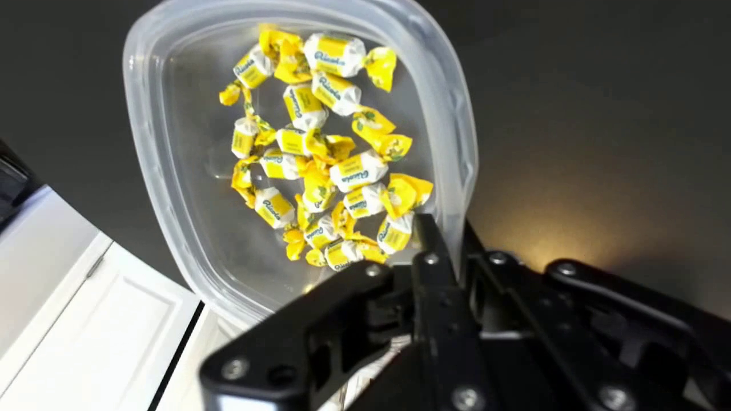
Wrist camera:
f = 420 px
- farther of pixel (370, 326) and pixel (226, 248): Pixel (226, 248)
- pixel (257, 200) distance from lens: 229 millimetres
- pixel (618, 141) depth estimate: 306 millimetres
